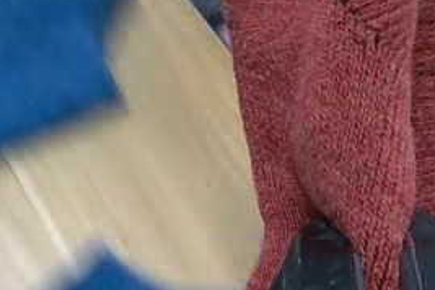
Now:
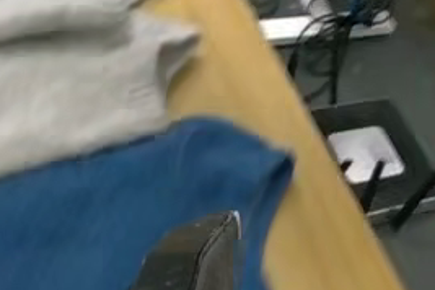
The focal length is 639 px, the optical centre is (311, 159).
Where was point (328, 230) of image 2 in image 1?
[172, 38]
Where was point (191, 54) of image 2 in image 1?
out of view
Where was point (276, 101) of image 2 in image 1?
out of view
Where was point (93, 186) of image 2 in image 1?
out of view
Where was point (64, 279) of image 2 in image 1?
out of view
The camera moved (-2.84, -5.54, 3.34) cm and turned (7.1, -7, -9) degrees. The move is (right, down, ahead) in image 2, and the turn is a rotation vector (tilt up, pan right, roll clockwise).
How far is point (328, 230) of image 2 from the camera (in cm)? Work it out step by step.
Same point in image 1: (172, 38)
Lens distortion: small
Corrected for the turn = (172, 38) rotated by (-7.1, 7, 9) degrees = (267, 106)
Shift in y = 106 - 230 = -124 px
Pixels from centre = 106 - 159 = -53 px
Depth = (focal length · move down - pixels from centre · move ahead) / shift = (639 · (-5.54) - (-53) · 3.34) / (-124) = (-3540.06 - (-177.02)) / (-124) = -3363.04 / (-124) = 27.1 cm
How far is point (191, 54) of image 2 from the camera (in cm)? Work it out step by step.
Same point in image 1: out of view, so can't triangulate
Depth by eye ≈ 31.4 cm
